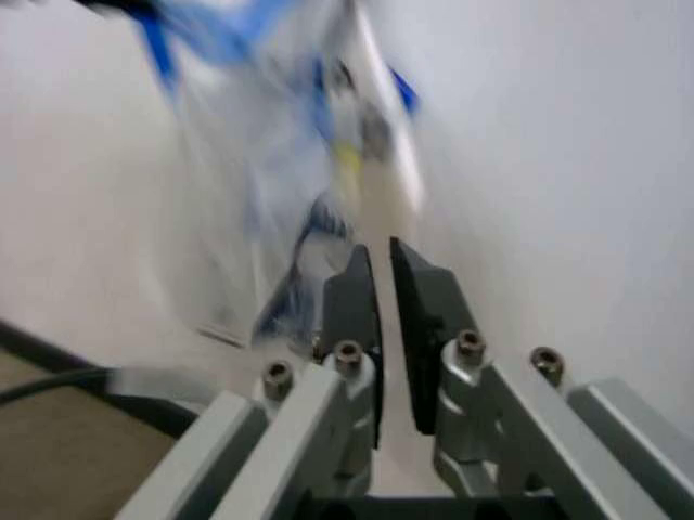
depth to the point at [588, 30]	14.5 inches.
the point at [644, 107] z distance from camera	14.5 inches.
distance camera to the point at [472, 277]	17.5 inches.
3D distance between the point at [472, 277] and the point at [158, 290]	19.0 inches.
